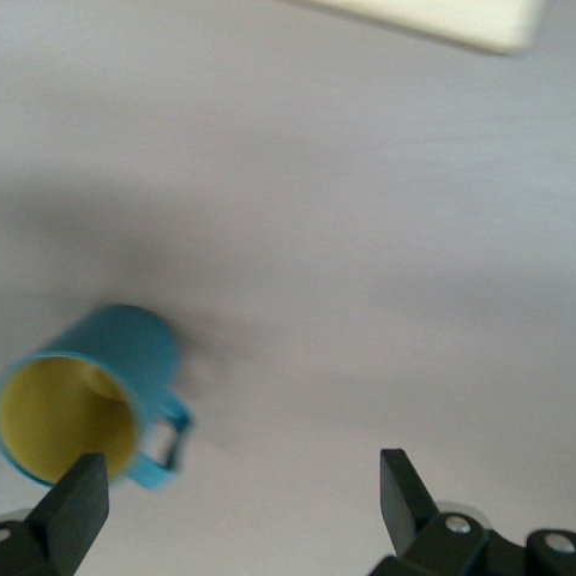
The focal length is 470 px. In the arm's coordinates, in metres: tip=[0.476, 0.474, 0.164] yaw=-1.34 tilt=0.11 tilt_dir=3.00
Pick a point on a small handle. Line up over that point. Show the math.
Small handle: pixel (148, 473)
Where the gripper would land: (267, 322)
Offset right in the picture ≈ -0.077 m
Offset up in the picture ≈ -0.089 m
Picture right, in the arm's axes = (cos(yaw), sin(yaw)) = (cos(-1.34), sin(-1.34)) = (0.229, -0.973)
Picture up, in the arm's axes = (-sin(yaw), cos(yaw)) = (0.973, 0.229)
Move = offset right × picture right + offset up × picture up = -0.077 × (0.229, -0.973) + (-0.089) × (0.973, 0.229) = (-0.104, 0.055) m
New position = tip + move = (0.476, 0.474) + (-0.104, 0.055) = (0.372, 0.529) m
Length of the move = √((-0.104)² + 0.055²) = 0.118 m
Lined up before moving (within 0.02 m)? 0.118 ≥ 0.02, so no
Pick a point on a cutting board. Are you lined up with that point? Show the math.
Cutting board: pixel (501, 27)
Where the gripper would land: (267, 322)
Offset right in the picture ≈ 0.142 m
Offset up in the picture ≈ 0.185 m
Picture right, in the arm's axes = (cos(yaw), sin(yaw)) = (cos(-1.34), sin(-1.34)) = (0.229, -0.973)
Picture up, in the arm's axes = (-sin(yaw), cos(yaw)) = (0.973, 0.229)
Move = offset right × picture right + offset up × picture up = 0.142 × (0.229, -0.973) + 0.185 × (0.973, 0.229) = (0.213, -0.096) m
New position = tip + move = (0.476, 0.474) + (0.213, -0.096) = (0.689, 0.378) m
Length of the move = √(0.213² + (-0.096)²) = 0.234 m
Lined up (within 0.02 m)? 0.234 ≥ 0.02, so no
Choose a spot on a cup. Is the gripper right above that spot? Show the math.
Cup: pixel (93, 390)
Where the gripper would land: (267, 322)
Offset right in the picture ≈ -0.121 m
Offset up in the picture ≈ -0.043 m
Picture right, in the arm's axes = (cos(yaw), sin(yaw)) = (cos(-1.34), sin(-1.34)) = (0.229, -0.973)
Picture up, in the arm's axes = (-sin(yaw), cos(yaw)) = (0.973, 0.229)
Move = offset right × picture right + offset up × picture up = -0.121 × (0.229, -0.973) + (-0.043) × (0.973, 0.229) = (-0.070, 0.108) m
New position = tip + move = (0.476, 0.474) + (-0.070, 0.108) = (0.406, 0.582) m
Length of the move = √((-0.070)² + 0.108²) = 0.129 m
Lined up (within 0.02 m)? 0.129 ≥ 0.02, so no
